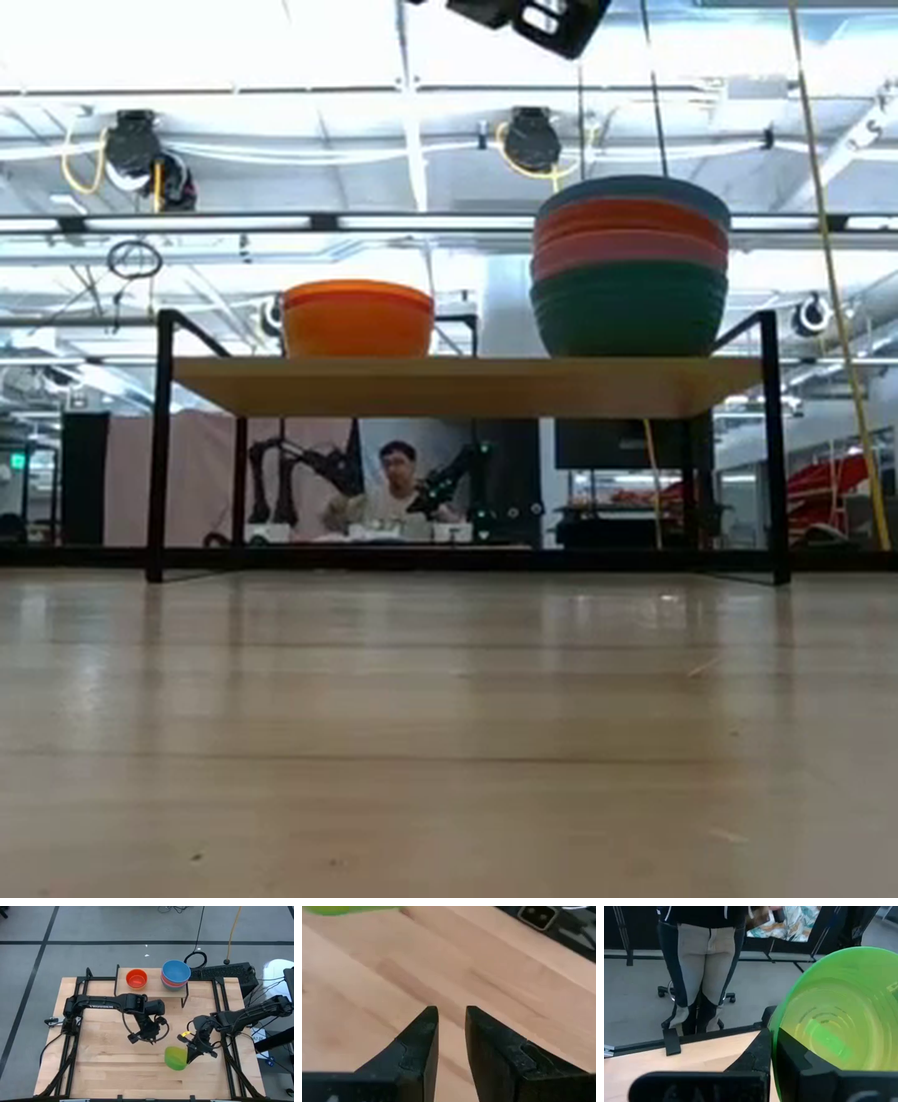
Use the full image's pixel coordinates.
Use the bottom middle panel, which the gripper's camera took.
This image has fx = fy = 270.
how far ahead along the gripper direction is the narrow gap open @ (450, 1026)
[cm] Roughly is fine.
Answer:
19 cm
